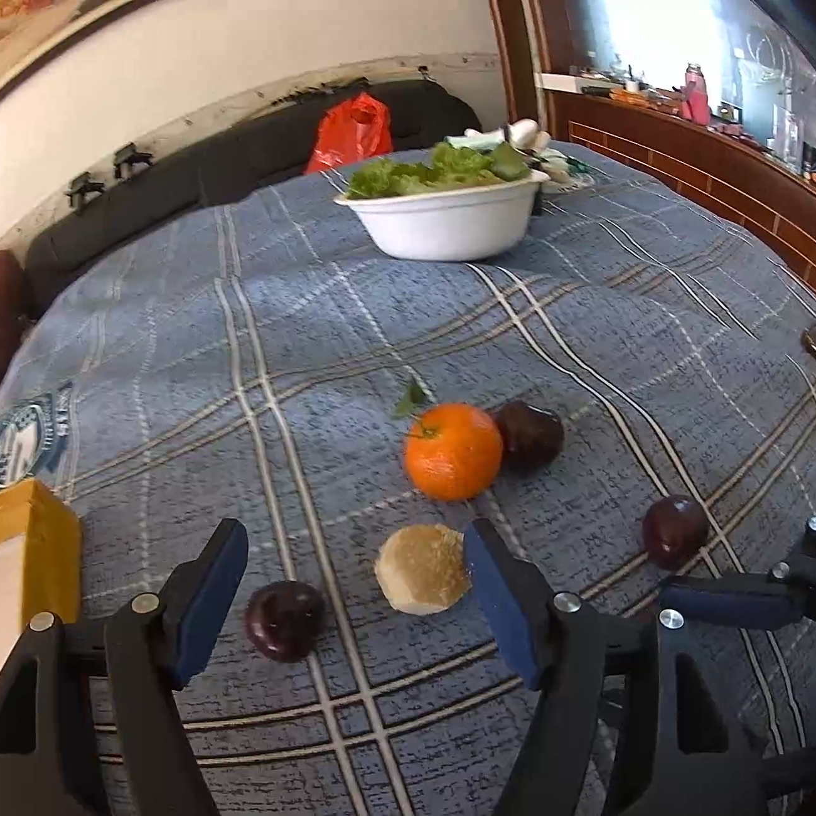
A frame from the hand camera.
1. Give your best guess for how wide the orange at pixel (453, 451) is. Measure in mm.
36 mm
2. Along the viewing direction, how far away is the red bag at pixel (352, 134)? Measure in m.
0.768 m
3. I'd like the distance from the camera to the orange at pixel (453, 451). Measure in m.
0.131 m
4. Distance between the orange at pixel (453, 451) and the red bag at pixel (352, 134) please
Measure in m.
0.968 m
